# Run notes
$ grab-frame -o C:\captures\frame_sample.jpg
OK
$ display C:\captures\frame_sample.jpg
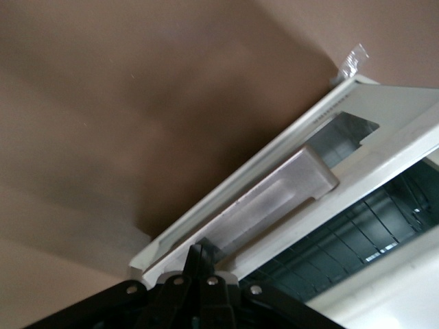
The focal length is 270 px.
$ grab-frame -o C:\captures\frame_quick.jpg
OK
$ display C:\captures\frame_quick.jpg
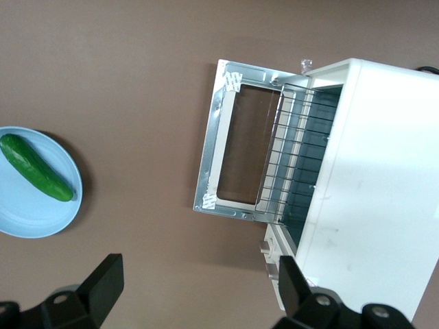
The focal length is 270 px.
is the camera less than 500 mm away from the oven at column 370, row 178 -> yes
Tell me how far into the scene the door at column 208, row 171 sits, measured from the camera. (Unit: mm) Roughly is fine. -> 507 mm
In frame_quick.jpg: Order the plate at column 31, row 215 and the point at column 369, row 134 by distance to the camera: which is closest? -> the point at column 369, row 134
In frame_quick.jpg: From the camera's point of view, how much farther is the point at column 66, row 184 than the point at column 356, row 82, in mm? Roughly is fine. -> 210 mm
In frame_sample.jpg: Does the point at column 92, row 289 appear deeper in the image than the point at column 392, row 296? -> yes
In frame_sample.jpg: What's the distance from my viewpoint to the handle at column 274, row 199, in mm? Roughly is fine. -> 151 mm
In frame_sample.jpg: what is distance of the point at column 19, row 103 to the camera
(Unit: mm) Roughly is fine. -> 244 mm
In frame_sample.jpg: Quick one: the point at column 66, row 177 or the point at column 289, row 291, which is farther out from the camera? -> the point at column 66, row 177
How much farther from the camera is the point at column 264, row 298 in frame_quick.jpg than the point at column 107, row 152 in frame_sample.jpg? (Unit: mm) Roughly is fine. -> 329 mm
